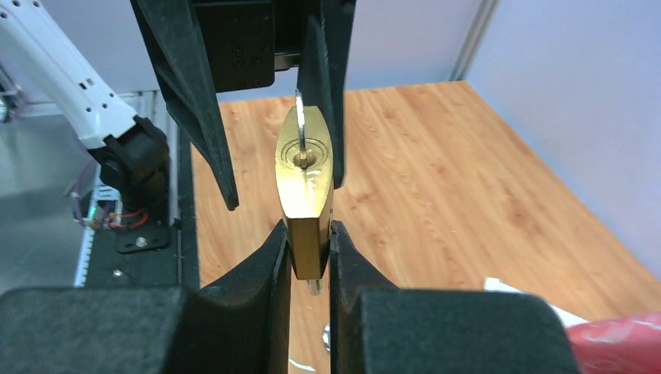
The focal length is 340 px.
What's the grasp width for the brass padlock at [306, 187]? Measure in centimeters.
The brass padlock at [306, 187]: about 1.6 cm.

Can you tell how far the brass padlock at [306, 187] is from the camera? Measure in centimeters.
9.4 cm from the camera.

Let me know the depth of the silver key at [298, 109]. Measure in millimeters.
The camera is 98 mm from the silver key at [298, 109].

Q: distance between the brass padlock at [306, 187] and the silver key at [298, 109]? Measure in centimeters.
approx 2.3 cm

